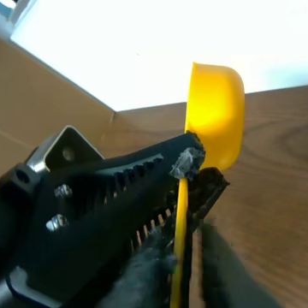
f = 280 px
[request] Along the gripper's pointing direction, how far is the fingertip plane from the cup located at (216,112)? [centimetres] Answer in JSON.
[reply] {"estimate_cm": 5.9}
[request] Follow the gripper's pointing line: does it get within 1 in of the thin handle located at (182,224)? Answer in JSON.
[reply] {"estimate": true}
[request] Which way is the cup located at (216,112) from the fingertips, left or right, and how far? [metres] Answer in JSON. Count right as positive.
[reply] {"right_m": 0.021}
